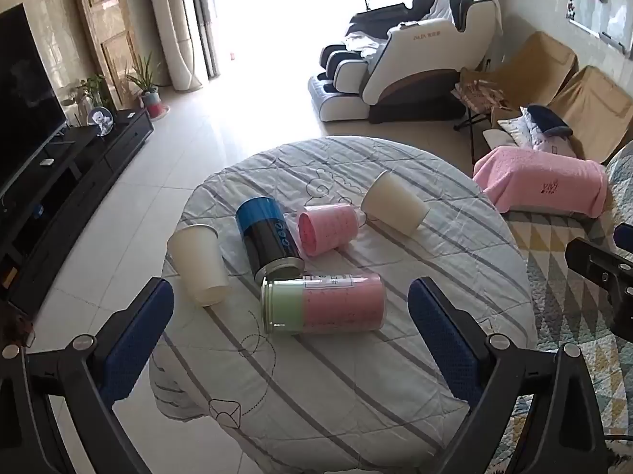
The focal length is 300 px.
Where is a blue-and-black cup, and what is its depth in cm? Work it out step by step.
Location: (268, 238)
Edge pixels: (245, 248), (289, 232)
Span in the image = sqrt((289 - 245)^2 + (248 - 232)^2) = 47 px
True span: about 6.0 cm
Depth = focal length * true span / span in the image = 300 * 6.0 / 47 = 38.3 cm
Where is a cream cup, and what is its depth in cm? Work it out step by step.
Location: (395, 204)
Edge pixels: (385, 224), (407, 184)
Span in the image = sqrt((407 - 385)^2 + (224 - 184)^2) = 46 px
True span: about 6.6 cm
Depth = focal length * true span / span in the image = 300 * 6.6 / 46 = 43.0 cm
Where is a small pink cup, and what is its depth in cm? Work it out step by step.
Location: (328, 228)
Edge pixels: (329, 204), (334, 248)
Span in the image = sqrt((334 - 329)^2 + (248 - 204)^2) = 44 px
True span: about 5.8 cm
Depth = focal length * true span / span in the image = 300 * 5.8 / 44 = 39.5 cm
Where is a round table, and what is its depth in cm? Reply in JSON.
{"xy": [344, 384], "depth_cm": 27.5}
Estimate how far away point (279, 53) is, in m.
3.097
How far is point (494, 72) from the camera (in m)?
1.578
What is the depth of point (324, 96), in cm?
185.4
